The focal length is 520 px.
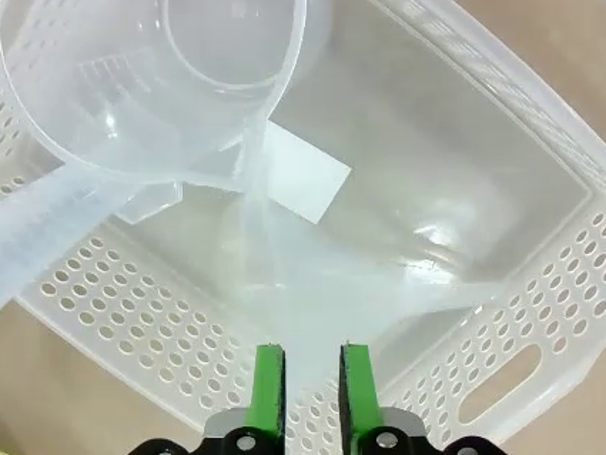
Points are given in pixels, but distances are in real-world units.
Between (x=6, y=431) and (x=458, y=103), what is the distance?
465mm

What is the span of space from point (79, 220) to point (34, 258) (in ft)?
0.111

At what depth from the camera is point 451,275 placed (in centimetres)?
26.3

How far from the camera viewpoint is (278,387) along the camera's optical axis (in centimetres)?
12.4

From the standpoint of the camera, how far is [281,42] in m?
0.228

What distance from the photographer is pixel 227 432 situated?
10.4 centimetres

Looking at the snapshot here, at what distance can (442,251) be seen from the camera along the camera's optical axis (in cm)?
25.8

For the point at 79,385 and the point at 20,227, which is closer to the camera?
the point at 20,227

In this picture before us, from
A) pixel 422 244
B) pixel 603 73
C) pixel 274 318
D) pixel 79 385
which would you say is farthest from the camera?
pixel 79 385

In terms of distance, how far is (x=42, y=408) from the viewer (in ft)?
1.229

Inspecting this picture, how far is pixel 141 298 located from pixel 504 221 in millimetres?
190

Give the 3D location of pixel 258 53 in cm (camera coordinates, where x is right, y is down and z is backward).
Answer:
(-2.1, -8.1, -23.2)

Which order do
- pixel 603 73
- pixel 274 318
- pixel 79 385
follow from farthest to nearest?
1. pixel 79 385
2. pixel 274 318
3. pixel 603 73

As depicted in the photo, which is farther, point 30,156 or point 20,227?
point 30,156

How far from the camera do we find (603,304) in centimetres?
19.0

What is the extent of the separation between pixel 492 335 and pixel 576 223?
72 millimetres

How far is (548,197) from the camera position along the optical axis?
236mm

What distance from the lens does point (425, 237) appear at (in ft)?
0.841

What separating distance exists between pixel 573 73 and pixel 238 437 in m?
0.209

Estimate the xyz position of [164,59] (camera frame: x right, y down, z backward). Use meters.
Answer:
(-0.068, -0.083, -0.239)

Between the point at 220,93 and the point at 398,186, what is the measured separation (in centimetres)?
9.7

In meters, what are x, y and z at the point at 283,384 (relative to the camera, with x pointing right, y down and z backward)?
(-0.005, 0.040, -0.129)
